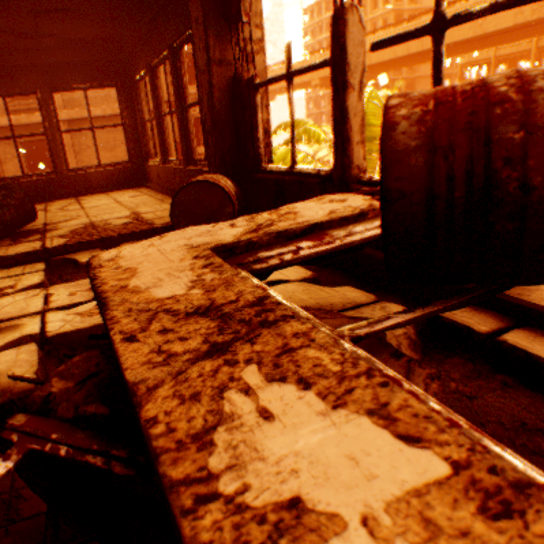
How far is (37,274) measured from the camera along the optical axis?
11.2ft

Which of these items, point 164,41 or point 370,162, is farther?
point 370,162

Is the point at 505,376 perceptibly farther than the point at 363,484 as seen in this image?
Yes

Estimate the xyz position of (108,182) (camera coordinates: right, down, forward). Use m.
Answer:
(-3.34, -1.82, 8.54)

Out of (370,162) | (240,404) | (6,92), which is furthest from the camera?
(370,162)

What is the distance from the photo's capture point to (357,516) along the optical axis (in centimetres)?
59

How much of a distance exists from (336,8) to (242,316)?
7.84 ft

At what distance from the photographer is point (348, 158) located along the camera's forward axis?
9.80 feet

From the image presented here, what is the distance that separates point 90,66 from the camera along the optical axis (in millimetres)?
7927

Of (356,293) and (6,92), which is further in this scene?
(6,92)

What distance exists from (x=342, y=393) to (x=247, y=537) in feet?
1.09

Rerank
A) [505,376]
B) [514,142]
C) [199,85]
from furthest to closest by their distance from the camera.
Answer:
[199,85] > [505,376] > [514,142]

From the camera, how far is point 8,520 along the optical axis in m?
4.50

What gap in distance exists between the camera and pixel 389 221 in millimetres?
1128

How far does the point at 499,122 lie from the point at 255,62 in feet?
12.3

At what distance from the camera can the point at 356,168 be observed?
3018 millimetres

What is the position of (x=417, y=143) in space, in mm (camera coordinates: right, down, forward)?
(333, -299, 1100)

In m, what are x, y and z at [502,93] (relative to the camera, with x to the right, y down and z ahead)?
(0.51, -0.40, 1.08)

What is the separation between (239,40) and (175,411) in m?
3.93

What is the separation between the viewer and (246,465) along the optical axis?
2.23 ft

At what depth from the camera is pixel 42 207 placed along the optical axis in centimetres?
712

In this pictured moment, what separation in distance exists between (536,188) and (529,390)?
36.5 inches

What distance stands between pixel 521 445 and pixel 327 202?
4.05 feet
